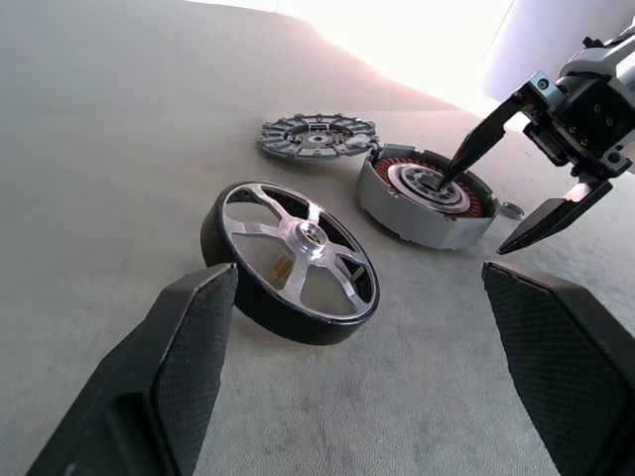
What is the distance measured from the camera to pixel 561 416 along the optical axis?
0.072 metres

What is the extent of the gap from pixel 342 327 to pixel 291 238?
46 mm

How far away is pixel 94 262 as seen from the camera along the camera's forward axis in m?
0.157

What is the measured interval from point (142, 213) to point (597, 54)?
26.0 cm

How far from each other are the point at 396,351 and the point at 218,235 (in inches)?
3.58

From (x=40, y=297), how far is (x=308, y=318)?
0.316ft

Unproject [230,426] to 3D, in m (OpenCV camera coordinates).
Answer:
(-0.028, 0.061, 0.125)

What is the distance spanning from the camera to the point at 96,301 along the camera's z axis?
0.143 m

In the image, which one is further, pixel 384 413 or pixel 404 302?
pixel 404 302

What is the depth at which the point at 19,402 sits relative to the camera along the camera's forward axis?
112mm

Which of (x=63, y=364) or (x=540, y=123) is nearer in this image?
(x=63, y=364)

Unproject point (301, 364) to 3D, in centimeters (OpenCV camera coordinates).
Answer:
(-0.6, 4.8, 15.1)

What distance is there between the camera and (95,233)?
0.167m

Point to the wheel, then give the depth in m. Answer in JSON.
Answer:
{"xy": [293, 260], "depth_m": 0.160}

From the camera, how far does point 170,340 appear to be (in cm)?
6.4

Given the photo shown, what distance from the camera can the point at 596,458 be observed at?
6.4 centimetres

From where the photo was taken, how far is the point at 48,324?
0.434 feet

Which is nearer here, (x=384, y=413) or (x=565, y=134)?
(x=384, y=413)
